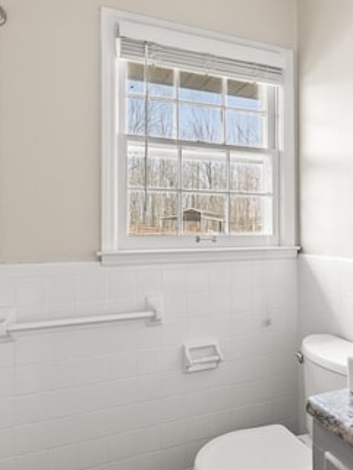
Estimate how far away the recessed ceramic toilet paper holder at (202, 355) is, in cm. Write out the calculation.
Endpoints: (182, 357), (222, 357)
Physical span ~ 18.0 cm
Span in pixels = 222 - 182 = 40 px
Focal length ~ 390 px
Depth = focal length * physical span / span in pixels = 390 * 18.0 / 40 = 175.5 cm
